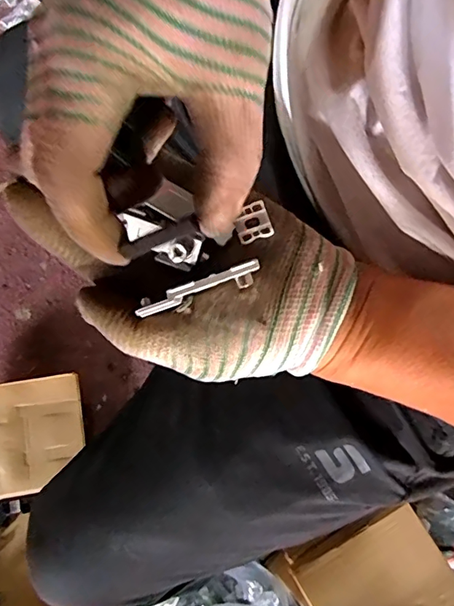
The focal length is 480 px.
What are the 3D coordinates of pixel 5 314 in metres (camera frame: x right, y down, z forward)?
(-0.409, 0.021, 0.875)

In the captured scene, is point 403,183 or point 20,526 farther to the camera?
point 20,526

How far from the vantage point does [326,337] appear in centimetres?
24.6

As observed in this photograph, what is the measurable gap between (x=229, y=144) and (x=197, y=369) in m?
0.107

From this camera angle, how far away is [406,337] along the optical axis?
0.784ft

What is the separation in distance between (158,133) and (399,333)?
149 mm

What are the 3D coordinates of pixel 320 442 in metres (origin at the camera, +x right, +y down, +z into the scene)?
(0.059, 0.088, 0.303)

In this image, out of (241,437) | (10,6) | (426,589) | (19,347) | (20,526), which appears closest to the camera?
(241,437)

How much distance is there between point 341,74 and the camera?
28.0cm

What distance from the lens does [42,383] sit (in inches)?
31.40

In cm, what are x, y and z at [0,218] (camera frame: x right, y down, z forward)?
(-43.5, -16.1, 92.1)

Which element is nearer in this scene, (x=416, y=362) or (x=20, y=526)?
(x=416, y=362)

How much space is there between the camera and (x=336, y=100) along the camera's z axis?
272mm

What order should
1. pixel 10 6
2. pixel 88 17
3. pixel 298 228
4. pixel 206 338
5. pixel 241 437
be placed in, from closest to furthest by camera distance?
pixel 88 17 → pixel 206 338 → pixel 298 228 → pixel 241 437 → pixel 10 6

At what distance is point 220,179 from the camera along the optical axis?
19.3cm

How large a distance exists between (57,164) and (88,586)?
30.3 centimetres

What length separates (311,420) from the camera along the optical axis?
301mm

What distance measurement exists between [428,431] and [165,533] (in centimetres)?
18.4

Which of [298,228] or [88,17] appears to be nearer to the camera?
[88,17]

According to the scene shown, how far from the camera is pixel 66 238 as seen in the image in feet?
0.786

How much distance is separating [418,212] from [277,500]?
0.192 meters

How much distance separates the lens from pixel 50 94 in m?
0.173

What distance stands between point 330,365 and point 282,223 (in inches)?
3.13
